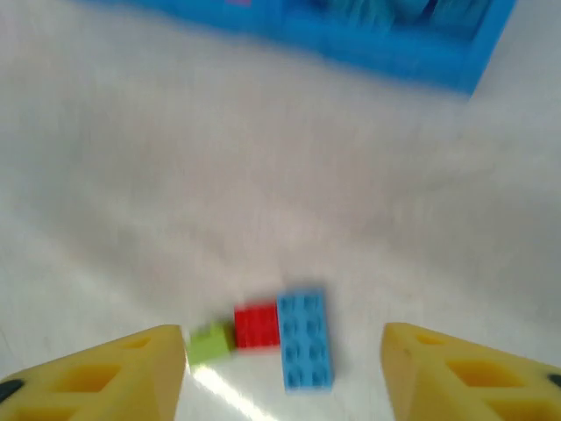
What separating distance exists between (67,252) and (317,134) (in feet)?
0.835

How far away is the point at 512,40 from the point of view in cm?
25.8

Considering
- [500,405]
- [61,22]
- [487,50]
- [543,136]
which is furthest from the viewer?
[61,22]

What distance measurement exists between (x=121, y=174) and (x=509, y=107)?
32.8cm

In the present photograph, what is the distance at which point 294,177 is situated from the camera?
279 mm

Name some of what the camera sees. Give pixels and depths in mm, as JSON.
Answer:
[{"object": "light blue brick", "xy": [305, 341], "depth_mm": 229}, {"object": "blue tray", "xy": [394, 53], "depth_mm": 227}]

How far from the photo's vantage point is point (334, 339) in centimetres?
24.3

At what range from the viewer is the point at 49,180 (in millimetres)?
347

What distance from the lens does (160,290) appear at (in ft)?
0.940

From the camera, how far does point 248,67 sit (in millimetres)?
315

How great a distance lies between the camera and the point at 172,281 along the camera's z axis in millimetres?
286

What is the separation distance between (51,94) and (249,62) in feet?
0.757

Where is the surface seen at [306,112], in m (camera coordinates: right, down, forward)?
(0.025, -0.083, 0.289)

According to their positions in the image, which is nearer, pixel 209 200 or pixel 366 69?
pixel 366 69

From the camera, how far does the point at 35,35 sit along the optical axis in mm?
406

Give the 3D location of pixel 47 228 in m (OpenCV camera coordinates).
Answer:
(-0.223, 0.016, 0.333)

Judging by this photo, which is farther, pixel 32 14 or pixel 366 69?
pixel 32 14

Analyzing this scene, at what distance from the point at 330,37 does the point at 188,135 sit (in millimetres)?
149
